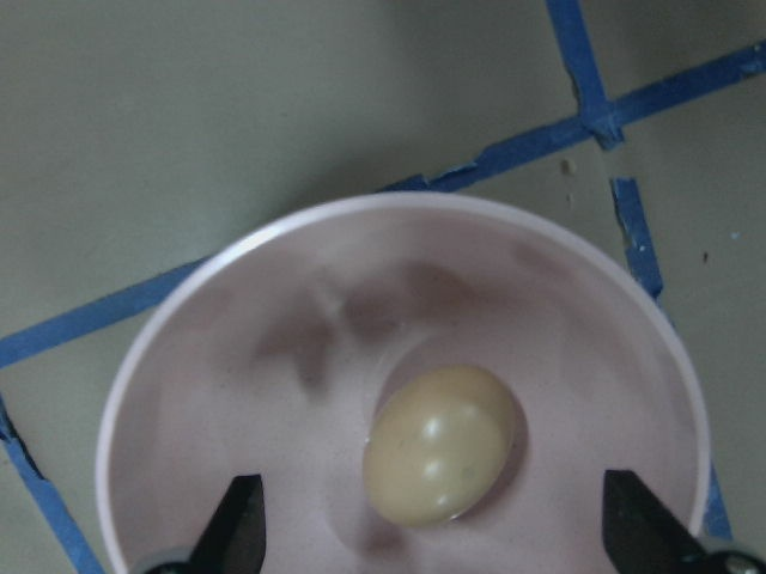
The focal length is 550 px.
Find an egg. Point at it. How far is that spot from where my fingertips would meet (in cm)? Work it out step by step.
Where the fingertips would meet: at (429, 487), depth ~ 16.0 cm
Egg: at (439, 439), depth ~ 17.2 cm
Forward = object depth - fingertip depth = 17.2 - 16.0 = 1.2 cm
Right of the fingertips ~ 0.4 cm
Down from the fingertips ~ -1.1 cm
Straight-line distance = sqrt(forward**2 + right**2 + down**2) = sqrt(1.2**2 + 0.4**2 + (-1.1)**2) = 1.7 cm
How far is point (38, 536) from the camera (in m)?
0.205
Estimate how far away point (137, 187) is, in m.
0.179
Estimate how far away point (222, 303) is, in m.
0.157
